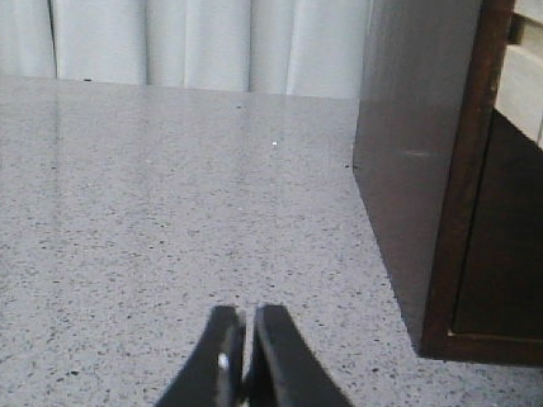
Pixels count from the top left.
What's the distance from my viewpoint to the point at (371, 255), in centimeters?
The depth is 37.8 cm.
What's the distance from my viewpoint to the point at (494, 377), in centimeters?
The depth is 28.0 cm.
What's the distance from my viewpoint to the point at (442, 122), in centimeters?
The depth is 26.8 cm.
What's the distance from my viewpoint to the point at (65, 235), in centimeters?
The depth is 37.1 cm.
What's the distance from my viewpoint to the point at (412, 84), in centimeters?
The depth is 32.9 cm.
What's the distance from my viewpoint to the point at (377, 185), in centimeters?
The depth is 40.9 cm.
